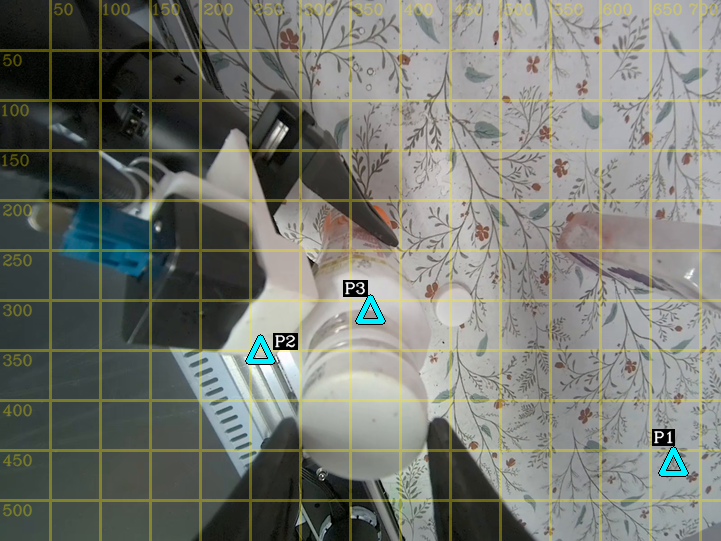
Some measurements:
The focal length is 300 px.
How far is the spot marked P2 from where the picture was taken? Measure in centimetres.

10.0 cm

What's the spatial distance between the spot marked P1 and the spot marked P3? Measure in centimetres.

55.0 cm

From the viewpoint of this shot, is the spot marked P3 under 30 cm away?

Yes

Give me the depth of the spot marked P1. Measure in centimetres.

39.8 cm

